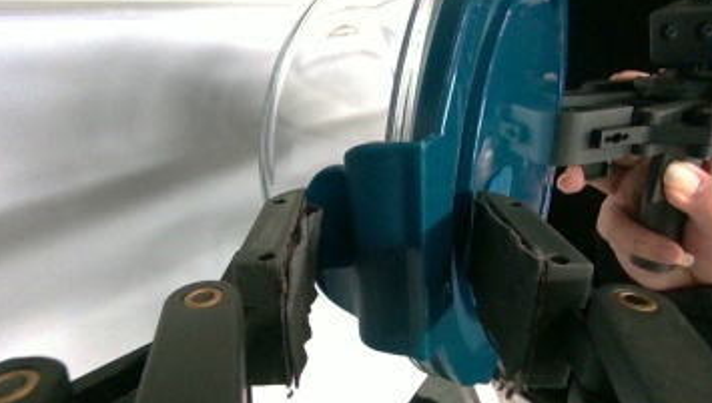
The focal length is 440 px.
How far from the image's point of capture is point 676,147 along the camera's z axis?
0.662 ft

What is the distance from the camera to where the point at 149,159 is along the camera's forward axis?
19.2cm

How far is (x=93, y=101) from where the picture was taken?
0.596ft

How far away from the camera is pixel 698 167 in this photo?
21.5cm

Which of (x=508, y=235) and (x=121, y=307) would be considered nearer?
(x=508, y=235)

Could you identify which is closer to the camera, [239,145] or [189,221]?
[189,221]

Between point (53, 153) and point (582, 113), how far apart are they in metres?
0.212

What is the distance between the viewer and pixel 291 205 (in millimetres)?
94

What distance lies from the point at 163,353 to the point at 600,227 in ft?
0.916

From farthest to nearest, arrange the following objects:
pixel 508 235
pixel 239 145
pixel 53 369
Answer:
pixel 239 145
pixel 508 235
pixel 53 369

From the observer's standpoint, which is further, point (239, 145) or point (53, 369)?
point (239, 145)

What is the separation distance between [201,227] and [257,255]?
13.7 centimetres

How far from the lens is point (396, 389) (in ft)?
0.841

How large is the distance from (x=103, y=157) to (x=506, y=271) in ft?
0.545

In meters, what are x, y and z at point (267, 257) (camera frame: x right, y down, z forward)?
(-0.015, 0.010, 0.074)

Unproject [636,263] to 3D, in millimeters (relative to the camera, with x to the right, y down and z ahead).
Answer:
(164, 37, 254)

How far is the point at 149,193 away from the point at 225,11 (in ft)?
0.392

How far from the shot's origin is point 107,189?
0.175 metres

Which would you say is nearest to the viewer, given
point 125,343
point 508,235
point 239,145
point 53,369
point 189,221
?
point 53,369

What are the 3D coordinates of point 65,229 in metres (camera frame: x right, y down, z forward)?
(-0.109, 0.011, 0.161)

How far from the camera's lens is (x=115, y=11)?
7.78 inches

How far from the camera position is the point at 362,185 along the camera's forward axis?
92 millimetres

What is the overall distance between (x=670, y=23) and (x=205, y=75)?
24.4 centimetres
